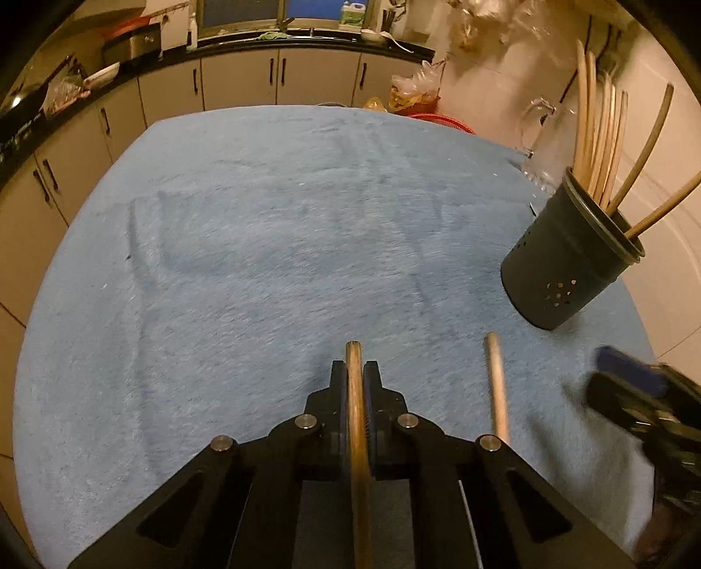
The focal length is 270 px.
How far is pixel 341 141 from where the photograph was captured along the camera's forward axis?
10.23 inches

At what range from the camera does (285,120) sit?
0.28 m

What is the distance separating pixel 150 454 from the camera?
0.09 m

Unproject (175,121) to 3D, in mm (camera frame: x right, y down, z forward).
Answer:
(-253, -260, 264)

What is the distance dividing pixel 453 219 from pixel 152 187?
27.4cm

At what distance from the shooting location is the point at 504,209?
24.8 cm

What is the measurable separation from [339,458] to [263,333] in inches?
3.21

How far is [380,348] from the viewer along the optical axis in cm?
14.1

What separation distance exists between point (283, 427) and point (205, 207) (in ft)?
0.57

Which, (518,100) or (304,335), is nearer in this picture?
(304,335)

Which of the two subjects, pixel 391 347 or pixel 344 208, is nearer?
pixel 391 347

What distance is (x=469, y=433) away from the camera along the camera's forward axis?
0.400 feet

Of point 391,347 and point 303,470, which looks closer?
point 303,470

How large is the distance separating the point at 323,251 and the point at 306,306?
4.2 cm

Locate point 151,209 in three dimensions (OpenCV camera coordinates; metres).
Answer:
(-0.162, -0.074, 0.167)

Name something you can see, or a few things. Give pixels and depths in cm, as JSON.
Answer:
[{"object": "bench", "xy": [246, 219], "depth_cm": 17.4}, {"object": "cup", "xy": [565, 267], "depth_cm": 12.6}]

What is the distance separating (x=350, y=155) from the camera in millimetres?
244

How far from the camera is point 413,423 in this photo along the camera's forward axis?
0.08 m
